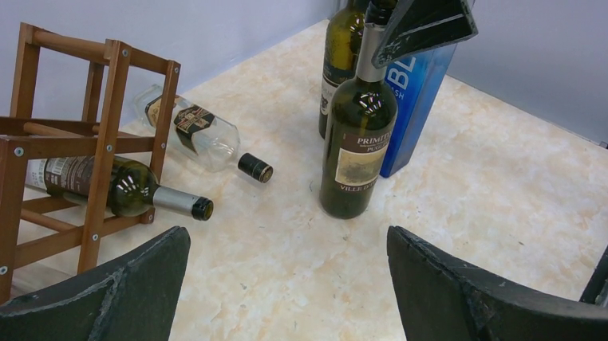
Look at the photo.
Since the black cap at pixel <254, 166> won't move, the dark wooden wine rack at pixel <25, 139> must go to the right in the image to meet it.
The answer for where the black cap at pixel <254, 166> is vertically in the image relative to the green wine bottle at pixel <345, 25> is down.
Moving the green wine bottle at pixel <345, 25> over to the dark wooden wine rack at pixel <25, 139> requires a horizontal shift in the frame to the left.
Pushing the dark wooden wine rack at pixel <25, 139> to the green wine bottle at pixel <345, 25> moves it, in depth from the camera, farther
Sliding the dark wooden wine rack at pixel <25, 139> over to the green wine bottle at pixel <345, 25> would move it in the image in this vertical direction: up.
